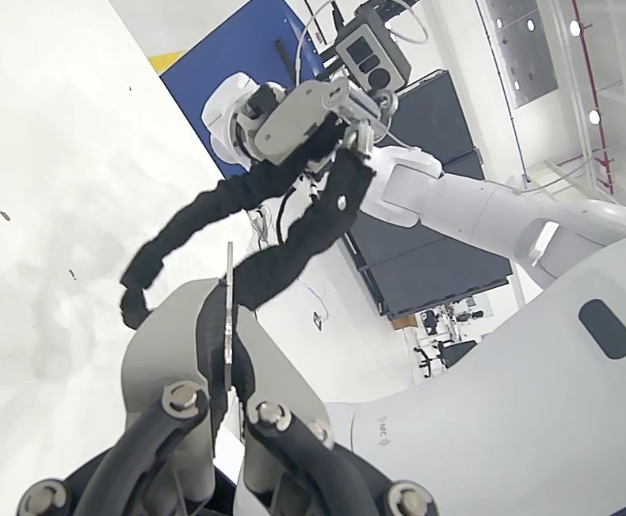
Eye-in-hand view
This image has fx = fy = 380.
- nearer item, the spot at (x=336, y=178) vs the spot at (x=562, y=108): The spot at (x=336, y=178).
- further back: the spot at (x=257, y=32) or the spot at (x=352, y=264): The spot at (x=352, y=264).
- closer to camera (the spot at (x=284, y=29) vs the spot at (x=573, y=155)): The spot at (x=284, y=29).
